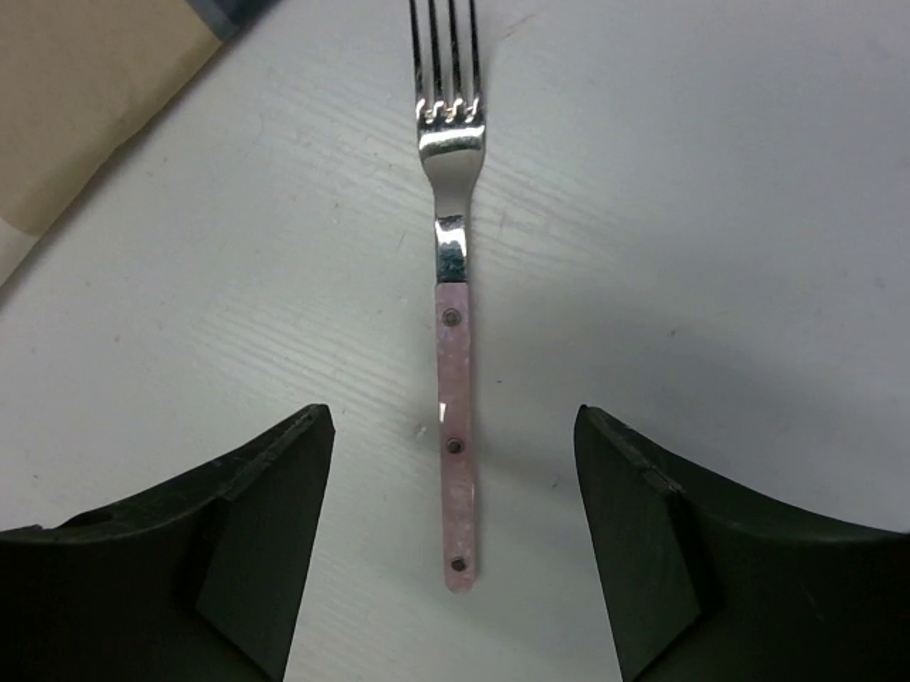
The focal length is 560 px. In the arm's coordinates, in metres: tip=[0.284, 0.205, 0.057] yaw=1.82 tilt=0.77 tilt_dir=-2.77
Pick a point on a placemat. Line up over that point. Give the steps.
Placemat: at (86, 85)
Going straight down, the gripper lands at: (470, 383)
Offset right in the picture: about -0.140 m
Offset up in the picture: about 0.109 m
Picture right, in the arm's axes = (cos(yaw), sin(yaw)) = (cos(1.82), sin(1.82)) = (-0.247, 0.969)
Picture up, in the arm's axes = (-sin(yaw), cos(yaw)) = (-0.969, -0.247)
Move = offset right * picture right + offset up * picture up = -0.140 * (-0.247, 0.969) + 0.109 * (-0.969, -0.247) = (-0.071, -0.163) m
Goal = tip + move = (0.284, 0.205) + (-0.071, -0.163) = (0.213, 0.042) m
Distance to move = sqrt((-0.071)^2 + (-0.163)^2) = 0.178 m
Lined up before the move (within 0.02 m)? 0.178 >= 0.02, so no
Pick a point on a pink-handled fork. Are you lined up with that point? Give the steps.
Pink-handled fork: at (455, 355)
Going straight down, the gripper lands at: (470, 383)
Offset right in the picture: about -0.006 m
Offset up in the picture: about 0.010 m
Picture right, in the arm's axes = (cos(yaw), sin(yaw)) = (cos(1.82), sin(1.82)) = (-0.247, 0.969)
Picture up, in the arm's axes = (-sin(yaw), cos(yaw)) = (-0.969, -0.247)
Move = offset right * picture right + offset up * picture up = -0.006 * (-0.247, 0.969) + 0.010 * (-0.969, -0.247) = (-0.008, -0.008) m
Goal = tip + move = (0.284, 0.205) + (-0.008, -0.008) = (0.276, 0.197) m
Distance to move = sqrt((-0.008)^2 + (-0.008)^2) = 0.011 m
Lined up (within 0.02 m)? 0.011 < 0.02, so yes
